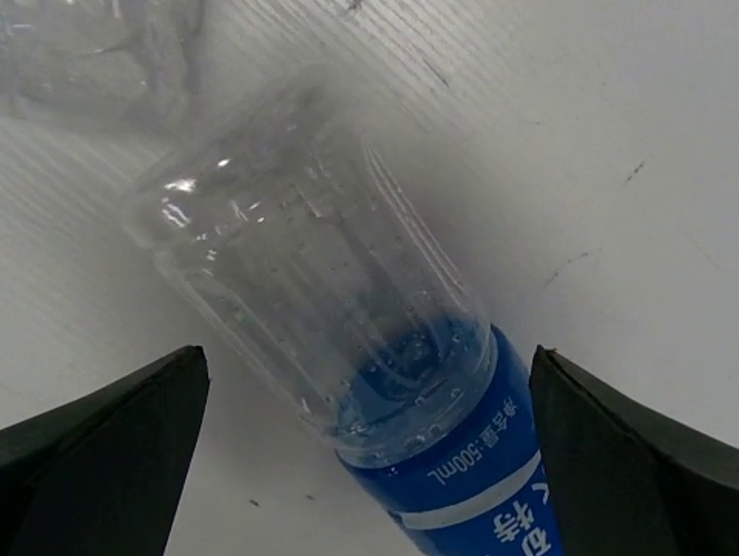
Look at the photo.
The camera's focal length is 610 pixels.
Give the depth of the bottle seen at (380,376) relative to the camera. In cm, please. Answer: Approximately 18.3 centimeters.
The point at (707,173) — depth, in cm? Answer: About 20.3 centimeters.
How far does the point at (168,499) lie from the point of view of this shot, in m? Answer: Looks like 0.125 meters.
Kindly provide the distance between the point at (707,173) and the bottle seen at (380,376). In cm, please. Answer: Close to 13.2 centimeters.
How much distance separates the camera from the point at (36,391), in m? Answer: It's 0.215 meters away.
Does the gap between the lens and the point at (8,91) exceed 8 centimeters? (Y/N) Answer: Y
